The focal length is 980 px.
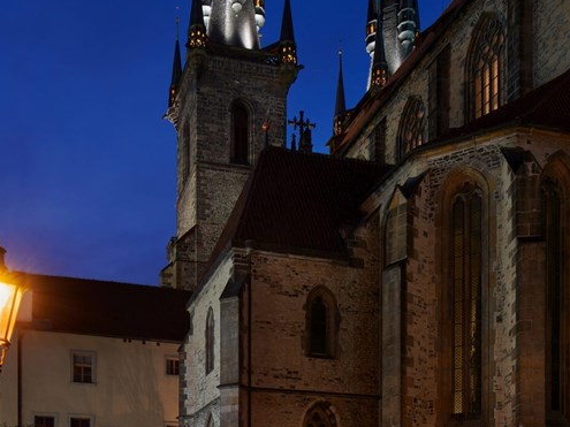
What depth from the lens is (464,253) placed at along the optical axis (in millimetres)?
30640

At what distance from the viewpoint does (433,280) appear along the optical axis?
102ft

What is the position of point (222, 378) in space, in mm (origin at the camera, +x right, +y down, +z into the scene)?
(-2072, 5471, 32438)

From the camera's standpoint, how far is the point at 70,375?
47.4 meters

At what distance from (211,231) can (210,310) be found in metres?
26.4

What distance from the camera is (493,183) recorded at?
29585mm

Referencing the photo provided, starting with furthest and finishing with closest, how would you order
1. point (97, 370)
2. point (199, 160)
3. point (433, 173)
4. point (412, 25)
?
point (412, 25)
point (199, 160)
point (97, 370)
point (433, 173)

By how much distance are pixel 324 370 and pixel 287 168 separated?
847 centimetres

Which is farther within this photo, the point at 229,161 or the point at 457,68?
the point at 229,161

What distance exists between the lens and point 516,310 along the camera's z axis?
89.9 feet

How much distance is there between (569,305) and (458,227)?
165 inches

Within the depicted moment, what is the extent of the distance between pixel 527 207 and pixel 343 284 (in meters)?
8.95

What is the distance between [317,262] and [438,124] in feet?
32.2

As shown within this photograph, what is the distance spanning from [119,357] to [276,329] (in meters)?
17.7

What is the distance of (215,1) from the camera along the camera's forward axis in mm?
68064

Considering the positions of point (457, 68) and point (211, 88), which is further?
point (211, 88)

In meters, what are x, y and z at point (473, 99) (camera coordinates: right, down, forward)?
(7.36, -4.47, 39.47)

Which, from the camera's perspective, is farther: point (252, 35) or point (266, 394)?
point (252, 35)

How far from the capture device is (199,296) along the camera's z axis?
39774 mm

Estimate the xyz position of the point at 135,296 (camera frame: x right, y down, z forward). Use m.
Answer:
(-8.11, 4.50, 52.57)

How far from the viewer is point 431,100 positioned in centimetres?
4167

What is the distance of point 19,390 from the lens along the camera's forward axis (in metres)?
45.7

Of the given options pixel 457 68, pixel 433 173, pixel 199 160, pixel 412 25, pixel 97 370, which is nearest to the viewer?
pixel 433 173
